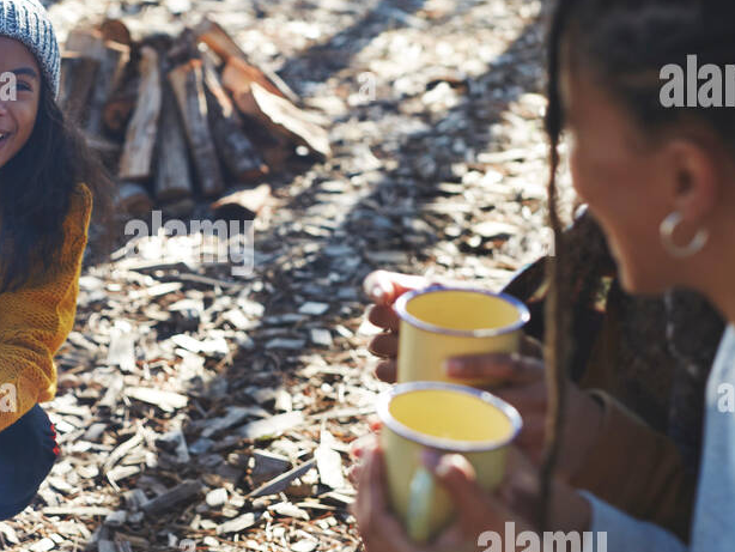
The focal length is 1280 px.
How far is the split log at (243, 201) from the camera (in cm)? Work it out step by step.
Edges: (209, 211), (270, 196)
True size ≈ 27.3 cm
Size in pixels = √((270 − 209)² + (211 − 196)²) = 63 px
Distance = focal length × true size ÷ size in pixels = 1280 × 27.3 ÷ 63 = 554.7 cm
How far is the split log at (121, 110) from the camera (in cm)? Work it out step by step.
Edges: (126, 90), (113, 136)
True size ≈ 22.8 cm
Size in pixels = √((126 − 113)² + (136 − 90)²) = 48 px
Distance = focal length × true size ÷ size in pixels = 1280 × 22.8 ÷ 48 = 608.0 cm
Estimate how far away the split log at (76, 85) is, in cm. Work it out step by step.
Edges: (88, 56), (76, 125)
True size ≈ 32.6 cm
Size in pixels = √((88 − 76)² + (125 − 56)²) = 70 px
Distance = focal length × true size ÷ size in pixels = 1280 × 32.6 ÷ 70 = 596.1 cm
